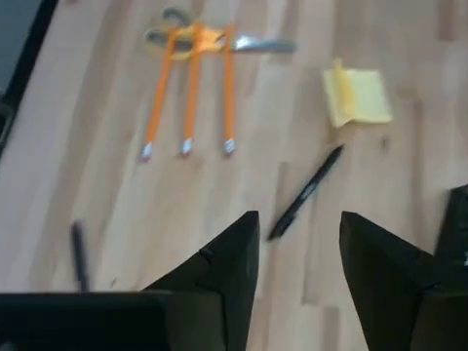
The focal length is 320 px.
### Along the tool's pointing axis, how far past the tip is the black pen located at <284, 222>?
About 22 cm.

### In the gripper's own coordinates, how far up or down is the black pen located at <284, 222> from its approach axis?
12 cm down.

